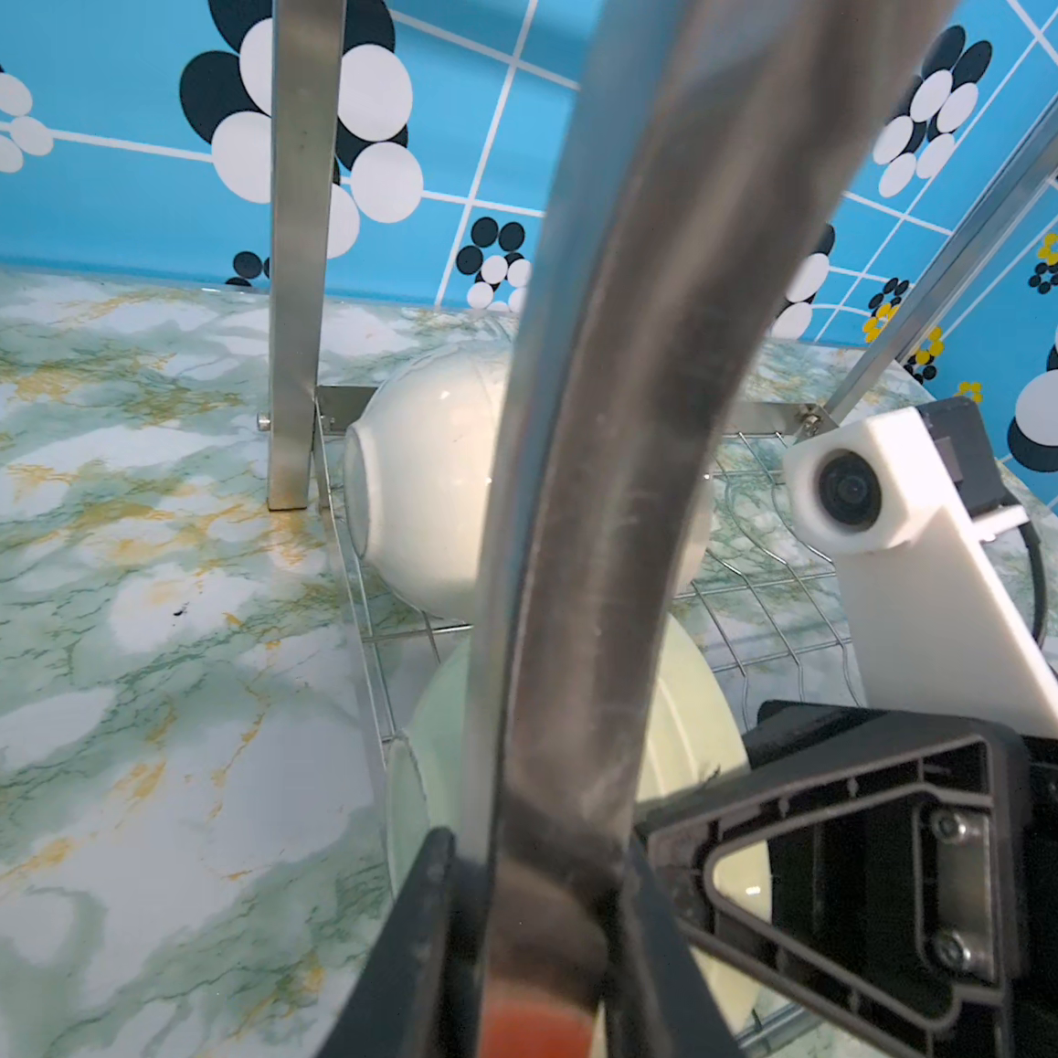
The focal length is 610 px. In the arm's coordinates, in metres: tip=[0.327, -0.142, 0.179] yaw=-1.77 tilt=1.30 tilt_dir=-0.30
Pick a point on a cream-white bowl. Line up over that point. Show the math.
Cream-white bowl: pixel (419, 443)
Where the gripper would land: (518, 863)
Error right in the image ≈ -0.023 m
Error up in the image ≈ 0.148 m
Image right, in the arm's axes = (cos(yaw), sin(yaw)) = (cos(-1.77), sin(-1.77)) = (-0.198, -0.980)
Image up, in the arm's axes = (-sin(yaw), cos(yaw)) = (0.980, -0.198)
Move = error right * image right + error up * image up = -0.023 * (-0.198, -0.980) + 0.148 * (0.980, -0.198) = (0.150, -0.007) m
Target = tip + move = (0.327, -0.142) + (0.150, -0.007) = (0.477, -0.149) m
Length of the move = sqrt(0.150^2 + (-0.007)^2) = 0.150 m
Lined up before the move (within 0.02 m)? 0.150 >= 0.02, so no
